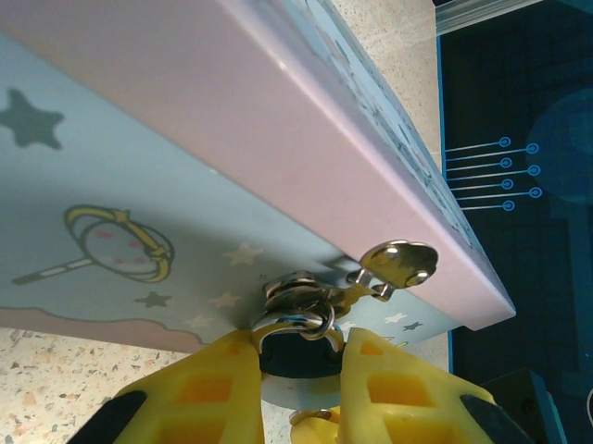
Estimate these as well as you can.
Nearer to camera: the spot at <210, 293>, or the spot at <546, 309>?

That would be the spot at <210, 293>.

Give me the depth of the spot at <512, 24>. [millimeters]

It's about 621 mm away.

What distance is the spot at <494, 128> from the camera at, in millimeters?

About 625 mm.

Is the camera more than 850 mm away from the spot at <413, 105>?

no

